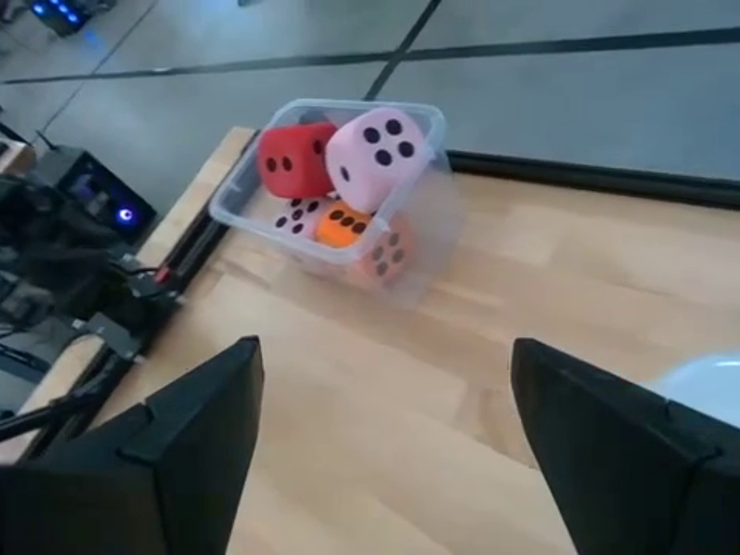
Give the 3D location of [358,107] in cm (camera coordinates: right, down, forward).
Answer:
(-1.3, -19.2, 56.2)

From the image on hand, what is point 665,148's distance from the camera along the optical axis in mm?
1514

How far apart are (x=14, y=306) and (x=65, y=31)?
445.0 centimetres

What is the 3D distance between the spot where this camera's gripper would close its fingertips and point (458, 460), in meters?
0.38

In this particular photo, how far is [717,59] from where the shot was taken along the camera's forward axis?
1597mm

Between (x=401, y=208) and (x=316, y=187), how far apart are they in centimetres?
14.4

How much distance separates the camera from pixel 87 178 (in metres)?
2.29

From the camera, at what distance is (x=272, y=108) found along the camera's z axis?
2.67 metres

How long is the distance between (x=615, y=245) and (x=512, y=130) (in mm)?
1440

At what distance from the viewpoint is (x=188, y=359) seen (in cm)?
68.2

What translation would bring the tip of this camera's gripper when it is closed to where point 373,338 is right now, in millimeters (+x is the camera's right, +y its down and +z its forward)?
(-2, 50, 455)

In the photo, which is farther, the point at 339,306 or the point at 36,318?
the point at 36,318

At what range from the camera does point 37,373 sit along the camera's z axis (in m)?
1.77

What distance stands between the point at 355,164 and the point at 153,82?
385.8cm

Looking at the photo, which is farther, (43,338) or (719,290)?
(43,338)

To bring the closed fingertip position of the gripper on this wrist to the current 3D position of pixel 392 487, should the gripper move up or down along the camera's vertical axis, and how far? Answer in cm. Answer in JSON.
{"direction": "down", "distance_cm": 17.8}

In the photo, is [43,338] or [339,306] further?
[43,338]

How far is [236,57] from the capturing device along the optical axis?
3255 millimetres

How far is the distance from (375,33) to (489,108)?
1.02m

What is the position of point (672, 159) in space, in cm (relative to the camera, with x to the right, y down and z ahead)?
(88.0, -34.3, 148.6)

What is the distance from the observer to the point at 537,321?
0.49 meters

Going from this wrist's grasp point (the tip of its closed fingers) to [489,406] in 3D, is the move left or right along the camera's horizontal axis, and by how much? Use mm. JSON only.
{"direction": "right", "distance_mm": 104}

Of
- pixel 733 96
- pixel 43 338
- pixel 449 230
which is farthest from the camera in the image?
pixel 43 338

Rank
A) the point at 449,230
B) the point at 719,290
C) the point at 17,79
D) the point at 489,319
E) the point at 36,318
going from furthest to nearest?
the point at 17,79 → the point at 36,318 → the point at 449,230 → the point at 489,319 → the point at 719,290

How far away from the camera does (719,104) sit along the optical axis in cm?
151.7

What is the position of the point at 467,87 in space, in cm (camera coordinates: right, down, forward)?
(39.9, -77.9, 205.8)

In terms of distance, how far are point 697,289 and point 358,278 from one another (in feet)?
1.05
